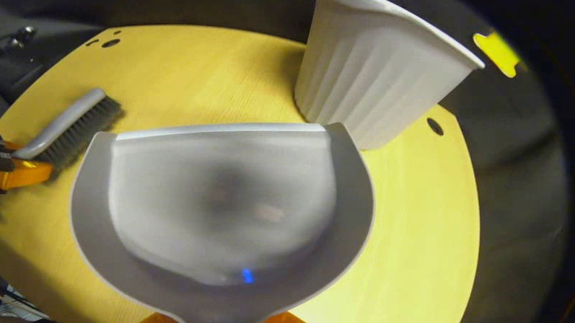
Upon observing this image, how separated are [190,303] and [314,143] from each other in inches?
6.51

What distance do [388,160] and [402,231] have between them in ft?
0.397

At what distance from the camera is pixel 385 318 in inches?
8.35

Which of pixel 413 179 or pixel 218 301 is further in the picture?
pixel 413 179

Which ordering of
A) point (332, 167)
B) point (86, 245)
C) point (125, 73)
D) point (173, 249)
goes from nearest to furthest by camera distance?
point (86, 245)
point (173, 249)
point (332, 167)
point (125, 73)

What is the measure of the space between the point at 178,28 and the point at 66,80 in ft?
0.965

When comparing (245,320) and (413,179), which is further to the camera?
(413,179)

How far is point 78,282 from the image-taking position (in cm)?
14.4

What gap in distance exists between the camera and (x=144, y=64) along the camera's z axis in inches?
13.50

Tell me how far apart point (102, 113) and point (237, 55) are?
0.273m

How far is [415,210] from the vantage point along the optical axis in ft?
1.006

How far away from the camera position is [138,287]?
3.67 inches

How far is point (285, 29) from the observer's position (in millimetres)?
449

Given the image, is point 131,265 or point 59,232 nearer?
point 131,265

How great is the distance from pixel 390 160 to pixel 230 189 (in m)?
0.272

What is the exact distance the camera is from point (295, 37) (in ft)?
1.532

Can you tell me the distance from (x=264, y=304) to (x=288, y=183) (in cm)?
10.2

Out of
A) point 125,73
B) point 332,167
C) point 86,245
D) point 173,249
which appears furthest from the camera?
point 125,73

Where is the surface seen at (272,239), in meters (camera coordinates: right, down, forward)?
(-0.009, 0.063, 0.158)

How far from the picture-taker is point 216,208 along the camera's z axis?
6.28 inches

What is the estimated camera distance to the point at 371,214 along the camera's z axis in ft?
0.469

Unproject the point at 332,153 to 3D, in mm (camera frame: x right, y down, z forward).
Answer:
(39, -8, 198)

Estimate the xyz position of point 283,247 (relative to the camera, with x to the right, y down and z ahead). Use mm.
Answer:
(0, 69, 156)
